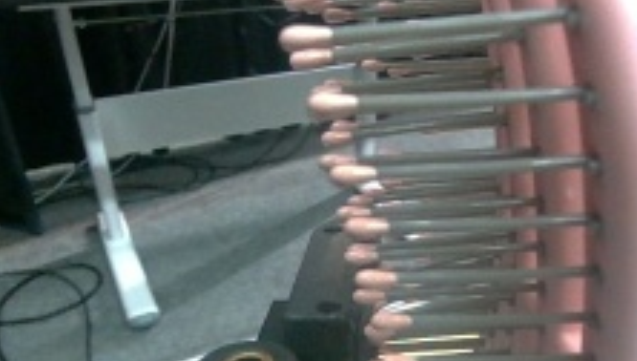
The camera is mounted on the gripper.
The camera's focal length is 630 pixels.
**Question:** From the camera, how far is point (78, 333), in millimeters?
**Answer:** 1443 mm

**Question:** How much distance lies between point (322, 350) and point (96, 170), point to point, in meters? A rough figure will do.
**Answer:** 1.63 m

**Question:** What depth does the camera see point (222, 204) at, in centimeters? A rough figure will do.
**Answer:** 192 cm

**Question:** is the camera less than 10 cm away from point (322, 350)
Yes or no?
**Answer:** Yes

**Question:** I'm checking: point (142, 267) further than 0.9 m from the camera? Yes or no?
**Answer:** Yes

